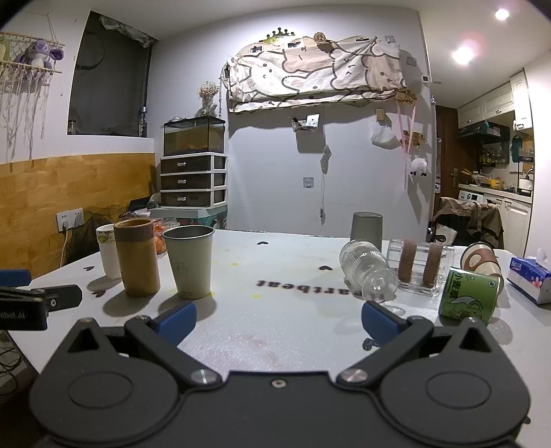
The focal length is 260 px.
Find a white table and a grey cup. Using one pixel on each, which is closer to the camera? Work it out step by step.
White table: pixel (276, 262), depth ≈ 54.7 cm
Grey cup: pixel (367, 229), depth ≈ 47.3 cm
Depths: 47.3 < 54.7
Closer: grey cup
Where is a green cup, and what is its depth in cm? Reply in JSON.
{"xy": [469, 296], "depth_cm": 26.3}
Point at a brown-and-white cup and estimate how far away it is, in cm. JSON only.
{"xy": [480, 259], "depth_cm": 35.8}
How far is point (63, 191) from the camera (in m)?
0.862
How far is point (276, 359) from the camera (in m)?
0.256
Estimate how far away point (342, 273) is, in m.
0.481
